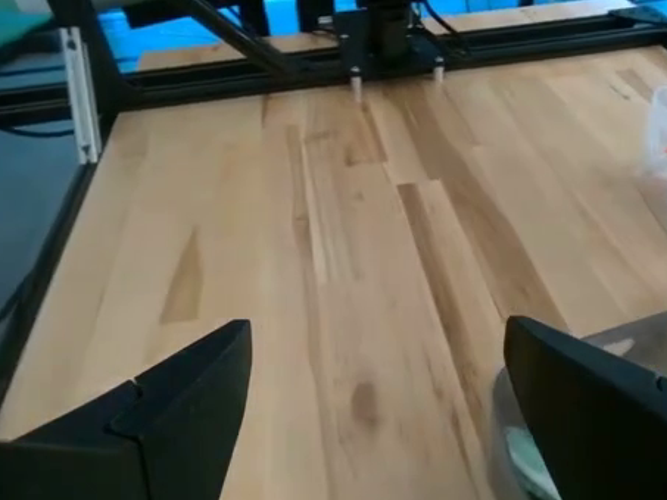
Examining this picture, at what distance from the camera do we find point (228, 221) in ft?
1.467

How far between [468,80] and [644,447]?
605mm

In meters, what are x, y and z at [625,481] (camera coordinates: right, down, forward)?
(0.043, 0.034, 0.068)

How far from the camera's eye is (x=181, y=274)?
404 millimetres

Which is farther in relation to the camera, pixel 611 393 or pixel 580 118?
pixel 580 118

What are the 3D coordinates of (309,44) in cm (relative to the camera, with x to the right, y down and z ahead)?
(-3.5, -30.6, 71.0)

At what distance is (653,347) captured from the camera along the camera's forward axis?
248 millimetres

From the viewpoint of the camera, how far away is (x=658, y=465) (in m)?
0.061

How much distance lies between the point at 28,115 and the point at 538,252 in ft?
2.043

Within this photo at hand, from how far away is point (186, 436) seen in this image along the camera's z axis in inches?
2.75

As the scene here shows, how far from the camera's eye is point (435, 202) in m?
0.444

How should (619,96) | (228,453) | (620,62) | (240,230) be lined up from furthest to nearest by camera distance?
(620,62), (619,96), (240,230), (228,453)

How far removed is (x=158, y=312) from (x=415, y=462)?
224 mm

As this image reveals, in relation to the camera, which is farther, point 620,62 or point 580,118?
point 620,62

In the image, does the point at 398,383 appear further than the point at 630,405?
Yes

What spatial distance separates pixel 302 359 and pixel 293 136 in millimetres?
294

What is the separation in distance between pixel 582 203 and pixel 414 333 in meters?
0.213

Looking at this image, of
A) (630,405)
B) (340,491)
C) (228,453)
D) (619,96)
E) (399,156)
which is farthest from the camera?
(619,96)

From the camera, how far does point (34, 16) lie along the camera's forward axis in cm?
308.1

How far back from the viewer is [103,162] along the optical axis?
21.03 inches

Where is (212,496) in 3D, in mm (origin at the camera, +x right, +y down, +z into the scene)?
(-21, 43, 82)

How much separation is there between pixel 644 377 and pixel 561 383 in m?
0.013

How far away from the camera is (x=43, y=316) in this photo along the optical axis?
1.254 ft
